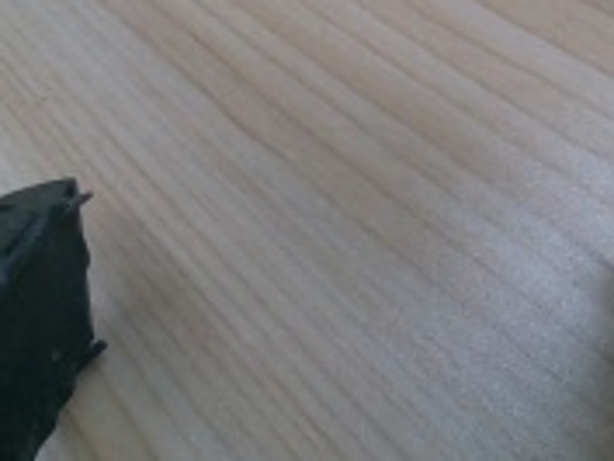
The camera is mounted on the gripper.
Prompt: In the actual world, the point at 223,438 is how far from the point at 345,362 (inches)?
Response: 0.7 inches

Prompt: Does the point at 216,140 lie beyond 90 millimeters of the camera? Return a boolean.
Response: True

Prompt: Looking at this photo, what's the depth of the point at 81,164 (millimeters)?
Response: 116 millimeters

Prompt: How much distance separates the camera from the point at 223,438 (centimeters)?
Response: 9.9 centimeters

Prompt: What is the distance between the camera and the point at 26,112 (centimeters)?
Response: 11.9 centimeters

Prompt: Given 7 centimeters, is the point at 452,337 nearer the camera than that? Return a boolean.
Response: False

